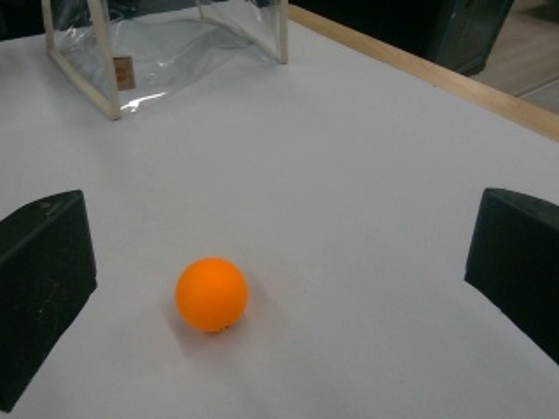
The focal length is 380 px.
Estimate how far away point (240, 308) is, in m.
0.20
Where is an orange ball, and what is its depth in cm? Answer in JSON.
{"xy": [210, 287], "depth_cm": 20.0}
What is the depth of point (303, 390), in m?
0.20
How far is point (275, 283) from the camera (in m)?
0.24
